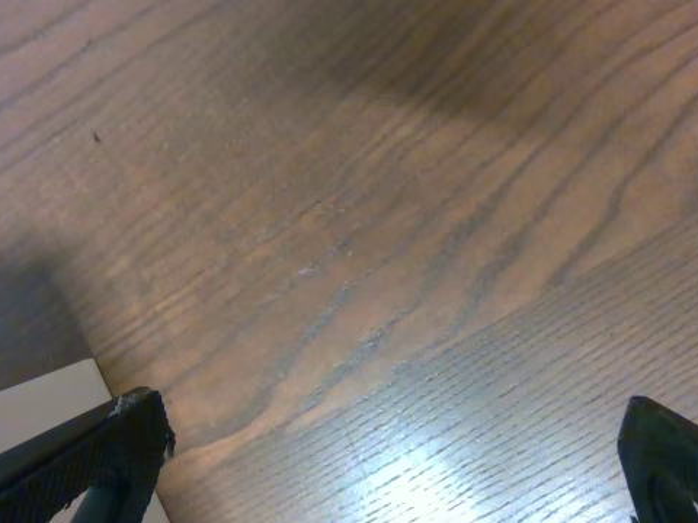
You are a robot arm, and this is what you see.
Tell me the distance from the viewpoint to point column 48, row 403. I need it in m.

0.225m.

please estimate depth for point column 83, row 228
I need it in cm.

25.4cm.

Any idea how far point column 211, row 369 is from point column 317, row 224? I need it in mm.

92mm.

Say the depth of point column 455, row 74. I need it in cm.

20.5cm.

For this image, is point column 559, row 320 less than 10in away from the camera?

Yes.

